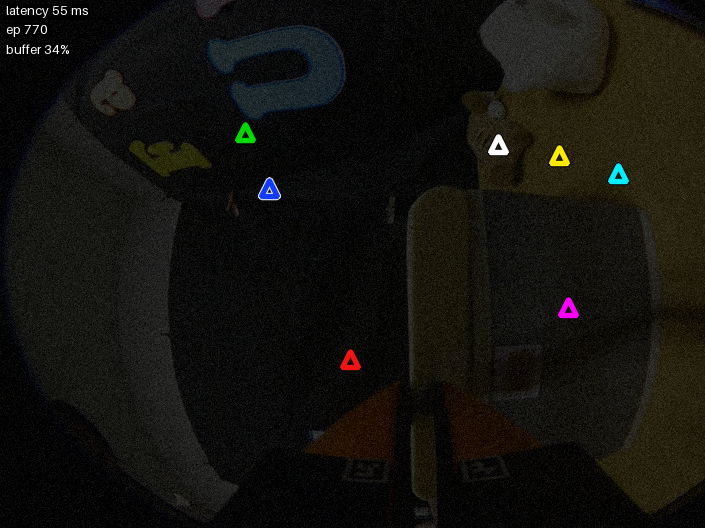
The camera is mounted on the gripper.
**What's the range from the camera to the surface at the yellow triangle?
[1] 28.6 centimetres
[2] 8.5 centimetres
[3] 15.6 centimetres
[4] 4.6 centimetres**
[1]

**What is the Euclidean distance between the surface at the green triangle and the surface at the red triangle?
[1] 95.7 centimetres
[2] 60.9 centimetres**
[1]

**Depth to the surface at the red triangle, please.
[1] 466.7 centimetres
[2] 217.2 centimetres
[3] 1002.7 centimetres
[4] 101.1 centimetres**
[4]

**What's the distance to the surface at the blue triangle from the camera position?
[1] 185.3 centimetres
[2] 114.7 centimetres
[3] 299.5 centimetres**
[2]

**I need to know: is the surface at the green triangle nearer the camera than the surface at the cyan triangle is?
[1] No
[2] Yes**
[1]

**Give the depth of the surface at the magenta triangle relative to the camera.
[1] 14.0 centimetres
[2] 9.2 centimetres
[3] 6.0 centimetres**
[1]

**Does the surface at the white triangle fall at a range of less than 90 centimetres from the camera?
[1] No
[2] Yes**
[2]

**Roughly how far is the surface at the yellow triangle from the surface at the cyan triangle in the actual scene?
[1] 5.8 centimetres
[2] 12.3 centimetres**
[2]

